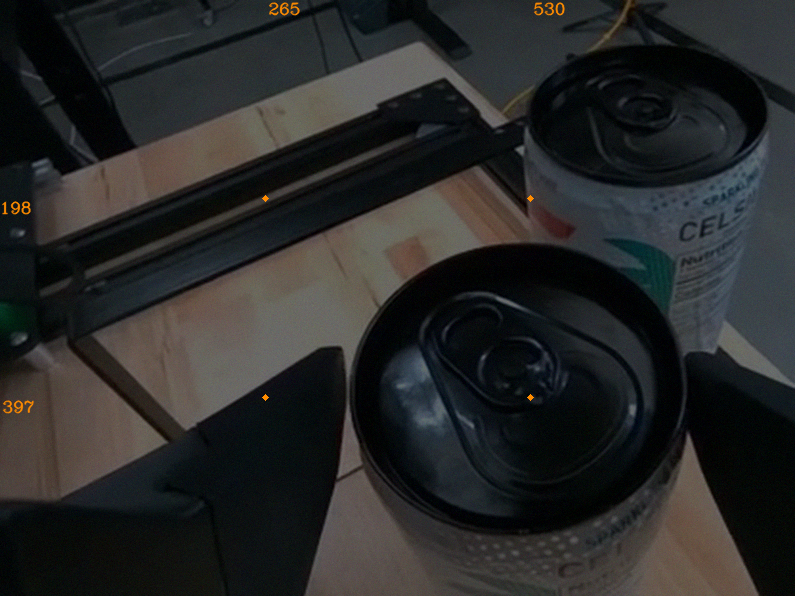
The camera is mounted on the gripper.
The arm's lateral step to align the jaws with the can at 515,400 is 4 millimetres left.
